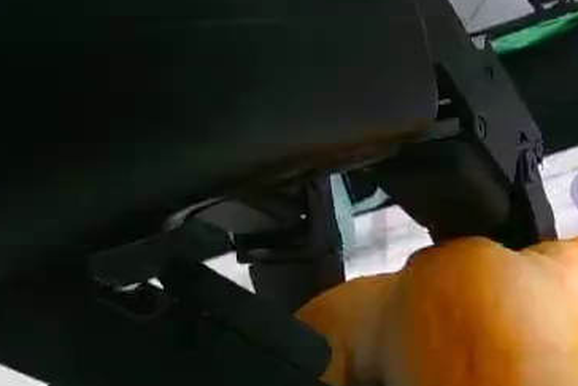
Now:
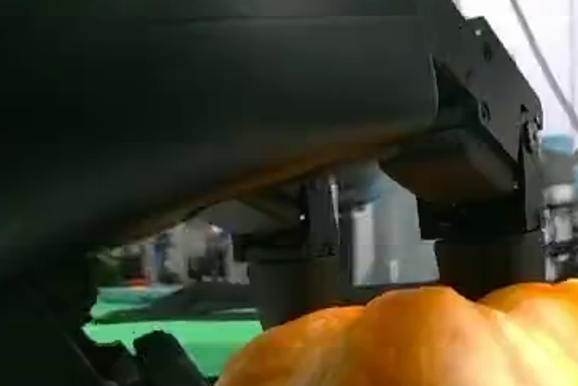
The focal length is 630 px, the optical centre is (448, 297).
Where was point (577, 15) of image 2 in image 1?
out of view
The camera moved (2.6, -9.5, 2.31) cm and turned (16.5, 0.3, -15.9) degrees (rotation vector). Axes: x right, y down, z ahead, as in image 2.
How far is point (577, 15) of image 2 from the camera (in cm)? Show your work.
Match in image 1: out of view, so can't triangulate
Estimated depth ~ 213.6 cm
